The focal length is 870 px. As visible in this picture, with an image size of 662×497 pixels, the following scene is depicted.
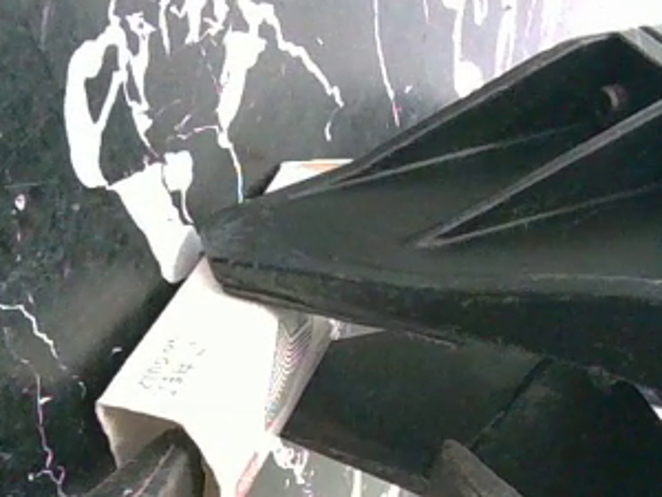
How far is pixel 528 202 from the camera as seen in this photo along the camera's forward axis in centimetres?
13.9

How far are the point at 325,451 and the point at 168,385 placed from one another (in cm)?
4.2

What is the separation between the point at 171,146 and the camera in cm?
14.2

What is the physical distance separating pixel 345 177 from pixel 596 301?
55 millimetres

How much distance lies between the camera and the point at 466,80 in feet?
0.933

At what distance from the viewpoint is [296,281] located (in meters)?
0.139

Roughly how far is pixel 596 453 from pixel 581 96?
0.212ft

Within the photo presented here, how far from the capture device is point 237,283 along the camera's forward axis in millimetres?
145

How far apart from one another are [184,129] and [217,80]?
0.040 ft

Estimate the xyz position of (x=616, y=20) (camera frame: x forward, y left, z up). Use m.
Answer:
(0.547, -0.175, 0.138)

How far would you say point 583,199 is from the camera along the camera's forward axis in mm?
141

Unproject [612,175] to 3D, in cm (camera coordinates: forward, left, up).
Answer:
(14.0, -4.5, 1.1)

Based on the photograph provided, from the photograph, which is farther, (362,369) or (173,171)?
(362,369)

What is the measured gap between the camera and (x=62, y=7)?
0.114 meters

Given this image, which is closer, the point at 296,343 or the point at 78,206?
the point at 78,206

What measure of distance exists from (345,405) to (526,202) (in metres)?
0.054

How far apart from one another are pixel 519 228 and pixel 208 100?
5.6 cm

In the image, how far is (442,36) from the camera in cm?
25.5

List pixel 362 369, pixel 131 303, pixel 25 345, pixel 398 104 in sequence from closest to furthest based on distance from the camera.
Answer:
1. pixel 25 345
2. pixel 131 303
3. pixel 362 369
4. pixel 398 104

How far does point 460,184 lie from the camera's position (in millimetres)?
151

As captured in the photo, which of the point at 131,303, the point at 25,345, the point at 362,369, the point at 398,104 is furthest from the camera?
the point at 398,104

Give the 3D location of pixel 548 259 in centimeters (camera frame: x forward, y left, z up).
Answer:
(13.2, -3.3, -0.2)
